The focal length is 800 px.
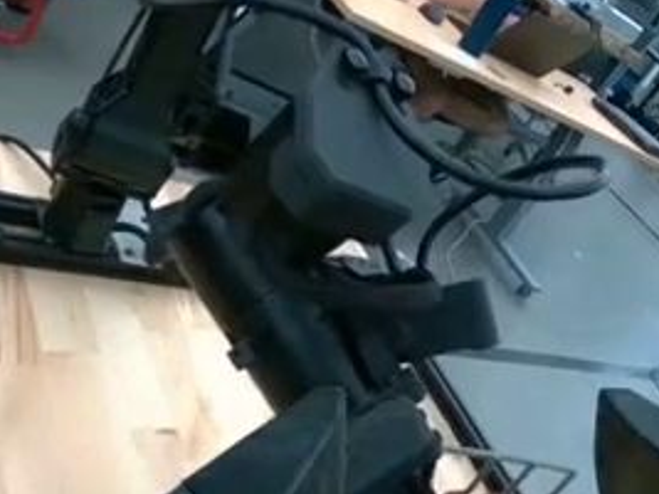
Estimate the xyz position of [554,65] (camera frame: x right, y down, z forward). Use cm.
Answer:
(84.0, -67.4, 294.0)

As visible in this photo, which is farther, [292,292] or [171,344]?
[171,344]

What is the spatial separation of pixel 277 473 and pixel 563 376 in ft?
9.843

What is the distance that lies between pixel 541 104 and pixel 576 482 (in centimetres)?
124.8

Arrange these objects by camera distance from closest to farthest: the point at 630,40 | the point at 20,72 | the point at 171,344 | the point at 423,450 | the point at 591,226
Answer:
the point at 423,450 → the point at 171,344 → the point at 20,72 → the point at 630,40 → the point at 591,226

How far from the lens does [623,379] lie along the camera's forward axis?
3.161m

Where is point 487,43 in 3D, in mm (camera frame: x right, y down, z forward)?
(522, -665, 2610)

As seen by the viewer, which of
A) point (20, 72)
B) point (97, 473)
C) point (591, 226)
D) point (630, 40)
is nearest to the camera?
point (97, 473)

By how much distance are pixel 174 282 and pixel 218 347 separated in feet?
0.269

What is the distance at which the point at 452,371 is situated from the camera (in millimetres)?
2536

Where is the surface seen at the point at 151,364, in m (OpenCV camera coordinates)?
(-0.146, 0.098, 0.675)

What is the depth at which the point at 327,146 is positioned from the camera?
0.301 meters

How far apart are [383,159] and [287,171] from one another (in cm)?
4.0

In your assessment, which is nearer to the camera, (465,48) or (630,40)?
(465,48)

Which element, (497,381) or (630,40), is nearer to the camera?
(497,381)

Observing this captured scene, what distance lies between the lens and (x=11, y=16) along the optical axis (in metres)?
2.546

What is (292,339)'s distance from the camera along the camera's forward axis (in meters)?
0.344

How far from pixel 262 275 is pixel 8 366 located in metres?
0.329

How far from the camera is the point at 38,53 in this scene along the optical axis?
2724 millimetres

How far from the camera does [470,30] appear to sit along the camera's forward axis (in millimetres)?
2596

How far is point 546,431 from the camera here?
254.0 centimetres

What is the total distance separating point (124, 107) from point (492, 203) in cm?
313.6

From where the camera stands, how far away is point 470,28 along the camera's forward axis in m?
2.594
